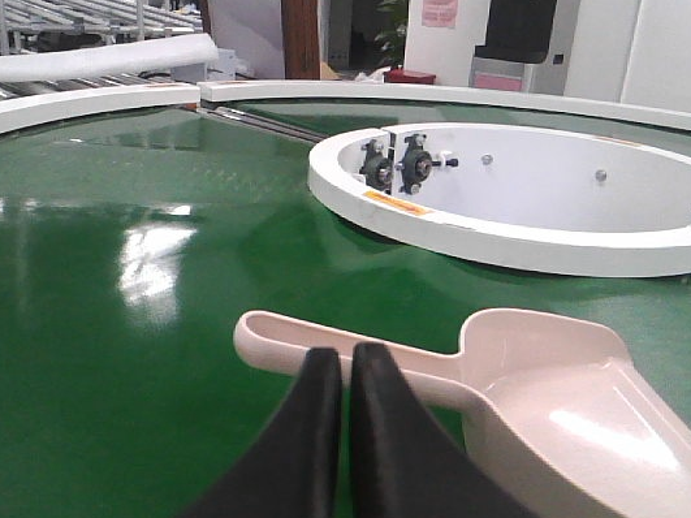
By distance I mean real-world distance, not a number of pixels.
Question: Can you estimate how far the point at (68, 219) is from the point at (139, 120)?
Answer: approx. 54.4 centimetres

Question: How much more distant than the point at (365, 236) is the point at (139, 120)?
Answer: approx. 47.9 centimetres

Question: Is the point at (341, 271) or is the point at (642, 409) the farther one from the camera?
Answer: the point at (341, 271)

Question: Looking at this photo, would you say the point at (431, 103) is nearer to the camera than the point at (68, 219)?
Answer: no

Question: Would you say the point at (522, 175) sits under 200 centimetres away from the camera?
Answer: yes

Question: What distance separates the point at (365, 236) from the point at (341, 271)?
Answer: approx. 9.5 centimetres

